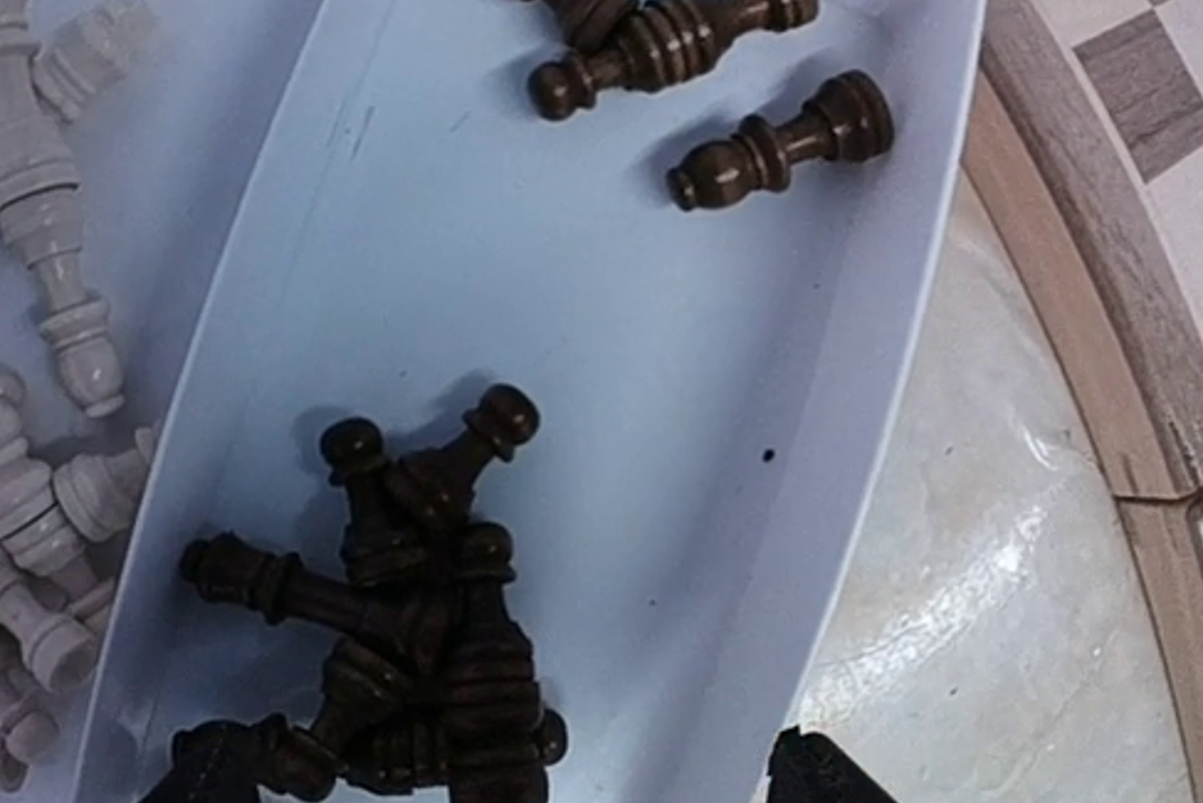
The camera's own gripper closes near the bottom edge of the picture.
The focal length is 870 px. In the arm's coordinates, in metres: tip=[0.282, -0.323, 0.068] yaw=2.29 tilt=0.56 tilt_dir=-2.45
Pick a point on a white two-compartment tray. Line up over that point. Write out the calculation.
White two-compartment tray: pixel (339, 218)
Where the gripper would land: (506, 700)
Gap right in the image ≈ -0.029 m
Gap up in the image ≈ 0.082 m
Image right, in the arm's axes = (cos(yaw), sin(yaw)) = (cos(2.29), sin(2.29)) = (-0.659, 0.752)
Image up, in the arm's axes = (-sin(yaw), cos(yaw)) = (-0.752, -0.659)
Move = gap right * image right + gap up * image up = -0.029 * (-0.659, 0.752) + 0.082 * (-0.752, -0.659) = (-0.043, -0.076) m
Target = tip + move = (0.282, -0.323) + (-0.043, -0.076) = (0.239, -0.399) m
Distance to move = sqrt((-0.043)^2 + (-0.076)^2) = 0.087 m
Lined up before moving (within 0.02 m)? 0.087 >= 0.02, so no
